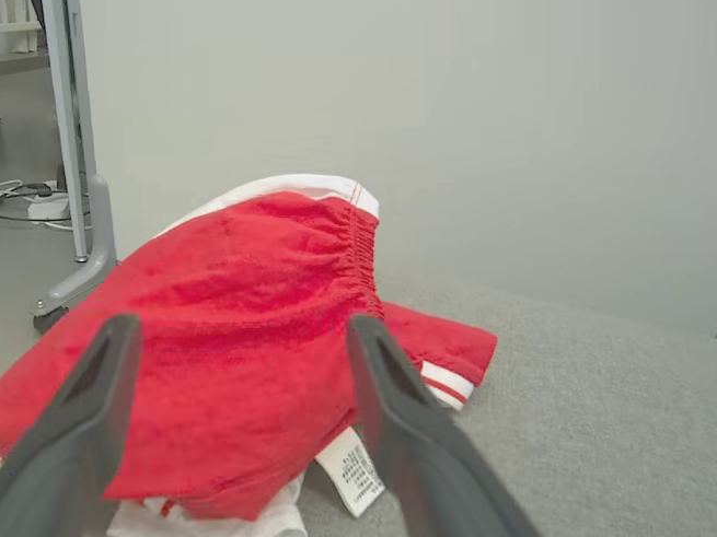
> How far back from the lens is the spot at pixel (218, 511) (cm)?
I'd estimate 19.2cm.
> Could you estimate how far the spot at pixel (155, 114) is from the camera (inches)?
I'd estimate 31.7in.
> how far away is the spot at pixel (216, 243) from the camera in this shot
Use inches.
Estimated at 9.4in.
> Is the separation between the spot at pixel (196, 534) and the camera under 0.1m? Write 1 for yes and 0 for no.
0
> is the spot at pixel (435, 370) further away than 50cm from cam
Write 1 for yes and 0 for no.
0
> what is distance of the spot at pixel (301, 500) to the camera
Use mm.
233mm, roughly.
